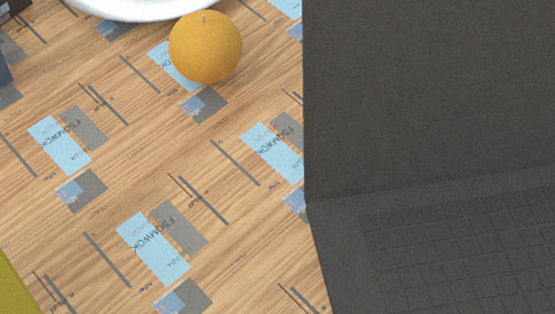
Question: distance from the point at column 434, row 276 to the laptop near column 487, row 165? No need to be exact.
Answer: 122mm.

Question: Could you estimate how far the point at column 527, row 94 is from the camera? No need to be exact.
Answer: 612mm.

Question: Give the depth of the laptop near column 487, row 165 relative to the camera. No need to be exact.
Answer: 656mm.

